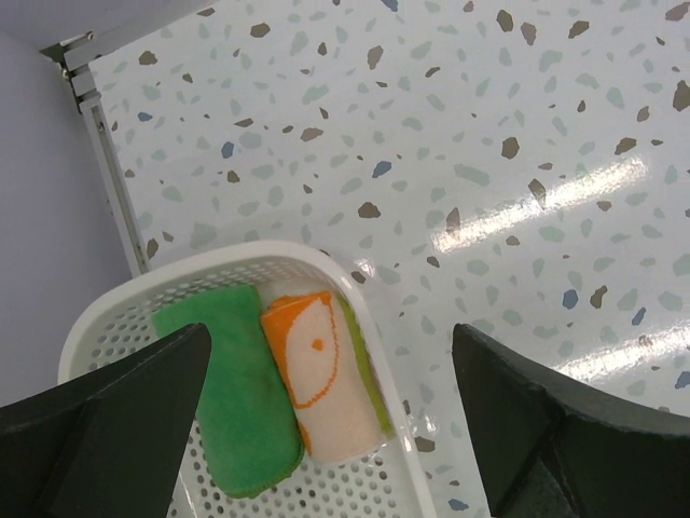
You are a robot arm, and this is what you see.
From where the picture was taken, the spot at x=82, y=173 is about 43.0 cm away.
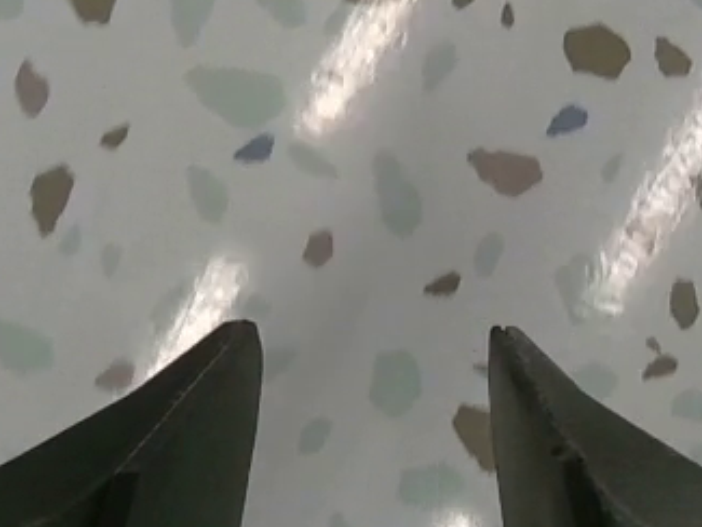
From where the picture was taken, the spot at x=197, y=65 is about 22.7 cm away.
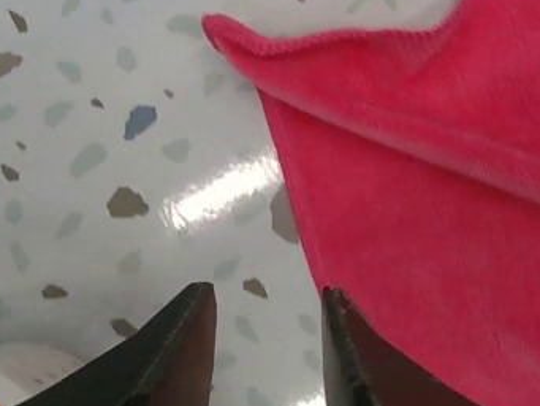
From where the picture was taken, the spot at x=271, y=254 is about 28.1 cm away.
